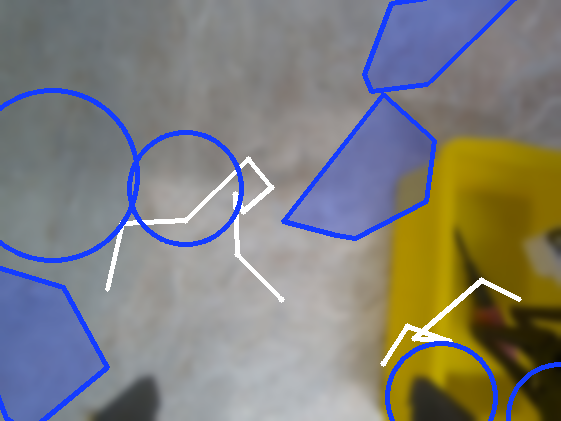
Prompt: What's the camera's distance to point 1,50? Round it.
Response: 9 in

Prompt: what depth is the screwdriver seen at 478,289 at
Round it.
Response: 10 in

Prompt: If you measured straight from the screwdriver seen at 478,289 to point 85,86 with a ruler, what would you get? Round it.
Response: 16 in

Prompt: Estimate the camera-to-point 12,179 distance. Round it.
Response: 9 in

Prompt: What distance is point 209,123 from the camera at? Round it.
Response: 10 in

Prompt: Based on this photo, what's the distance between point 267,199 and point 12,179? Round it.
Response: 8 in

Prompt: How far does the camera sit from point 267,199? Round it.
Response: 10 in

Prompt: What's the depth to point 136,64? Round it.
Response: 10 in

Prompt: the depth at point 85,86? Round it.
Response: 9 in

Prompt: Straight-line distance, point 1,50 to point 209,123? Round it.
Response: 7 in

